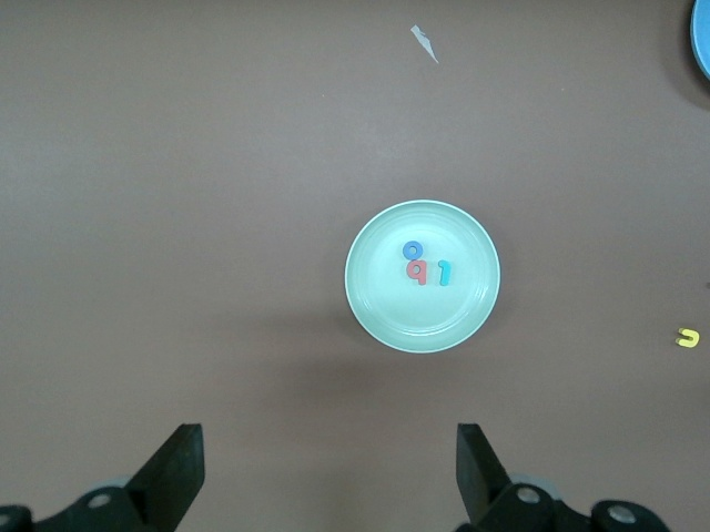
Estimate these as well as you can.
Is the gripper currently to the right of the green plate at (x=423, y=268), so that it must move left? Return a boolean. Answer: False
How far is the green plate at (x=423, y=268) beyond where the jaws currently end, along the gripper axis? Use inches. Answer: 15.8 inches.
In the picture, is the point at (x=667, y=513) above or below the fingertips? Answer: Below.
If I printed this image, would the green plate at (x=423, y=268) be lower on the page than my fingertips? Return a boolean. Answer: False.
